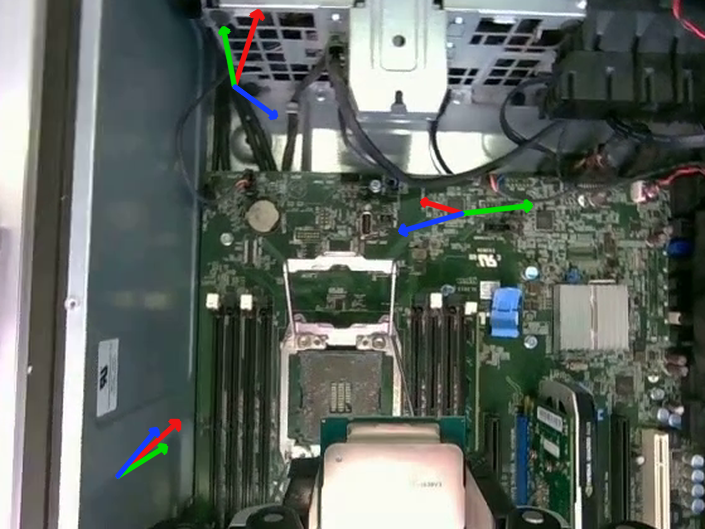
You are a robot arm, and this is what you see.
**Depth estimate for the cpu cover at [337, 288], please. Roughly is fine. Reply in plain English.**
The camera is separated from the cpu cover at [337, 288] by 32 centimeters.

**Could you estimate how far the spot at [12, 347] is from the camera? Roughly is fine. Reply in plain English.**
Along the camera's viewing axis, the spot at [12, 347] is 34 centimeters out.

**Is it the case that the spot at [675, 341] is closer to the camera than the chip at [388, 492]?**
no

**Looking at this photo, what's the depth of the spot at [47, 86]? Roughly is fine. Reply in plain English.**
Seen from the camera, the spot at [47, 86] lies at a depth of 17 centimeters.

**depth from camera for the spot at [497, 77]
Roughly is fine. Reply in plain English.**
Relative to the camera, the spot at [497, 77] sits at a depth of 32 centimeters.

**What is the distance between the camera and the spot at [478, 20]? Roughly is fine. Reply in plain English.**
The spot at [478, 20] appears at a camera distance of 26 centimeters.

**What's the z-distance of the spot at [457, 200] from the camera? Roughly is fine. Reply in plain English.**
The estimated depth of the spot at [457, 200] from the camera is 32 centimeters.

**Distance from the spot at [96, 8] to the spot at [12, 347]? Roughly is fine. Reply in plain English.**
Measured in 3D, the distance from the spot at [12, 347] to the spot at [96, 8] is 26 centimeters.

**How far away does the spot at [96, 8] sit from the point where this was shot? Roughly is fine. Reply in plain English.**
Measured from the camera, the spot at [96, 8] is 18 centimeters away.

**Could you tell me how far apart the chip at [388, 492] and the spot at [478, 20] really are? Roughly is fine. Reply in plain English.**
The spot at [478, 20] lies at a distance from the chip at [388, 492] of about 23 centimeters.

